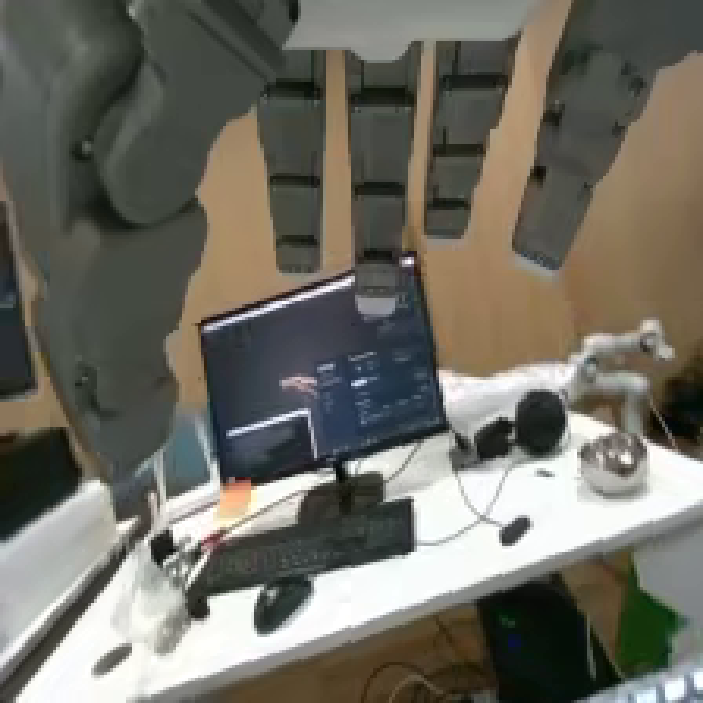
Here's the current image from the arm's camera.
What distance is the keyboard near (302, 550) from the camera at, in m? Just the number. 0.849
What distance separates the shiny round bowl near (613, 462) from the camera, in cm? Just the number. 75.5
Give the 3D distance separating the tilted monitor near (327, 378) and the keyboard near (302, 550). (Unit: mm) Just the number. 306
